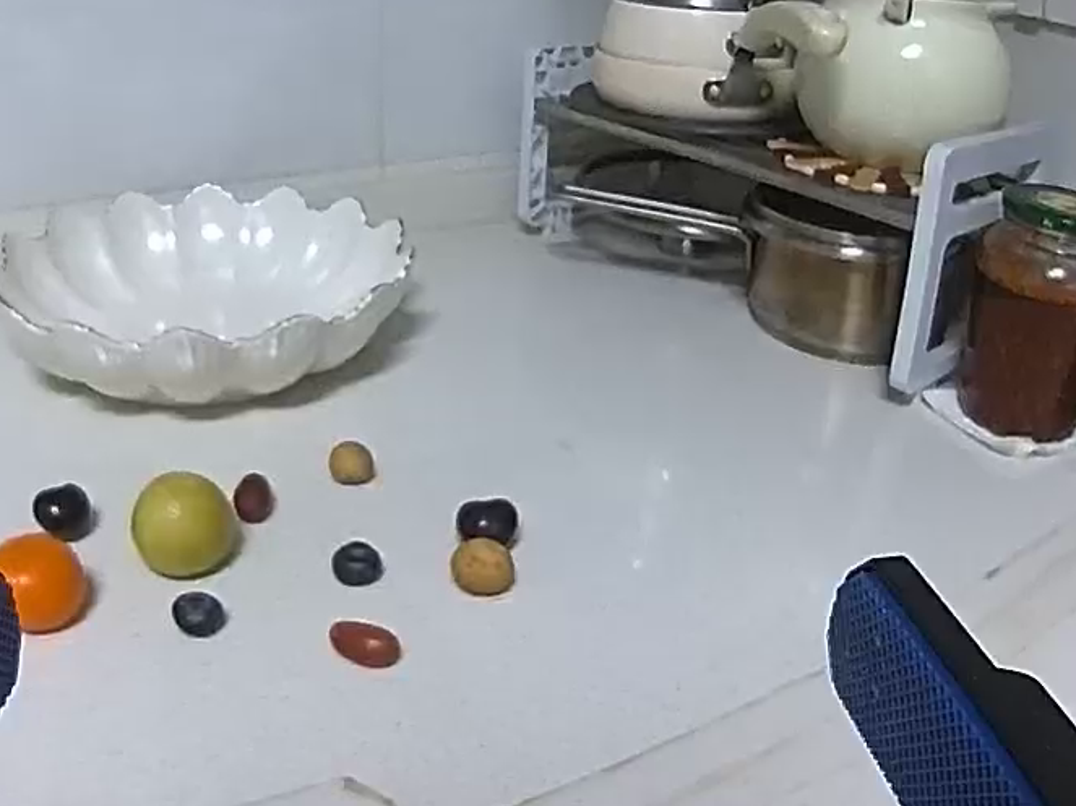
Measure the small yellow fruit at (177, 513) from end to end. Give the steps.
True size ≈ 4.9 cm
Endpoints: (158, 475), (207, 573)
Size in pixels = √((207 - 158)² + (573 - 475)²) = 110 px
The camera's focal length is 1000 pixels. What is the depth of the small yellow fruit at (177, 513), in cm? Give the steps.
Distance from the camera = focal length · true size / size in pixels = 1000 · 4.9 / 110 = 44.5 cm
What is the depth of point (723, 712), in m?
0.35
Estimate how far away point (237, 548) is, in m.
0.46
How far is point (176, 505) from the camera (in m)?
0.43
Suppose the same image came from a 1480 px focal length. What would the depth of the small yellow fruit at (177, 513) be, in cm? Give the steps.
Distance from the camera = focal length · true size / size in pixels = 1480 · 4.9 / 110 = 65.9 cm
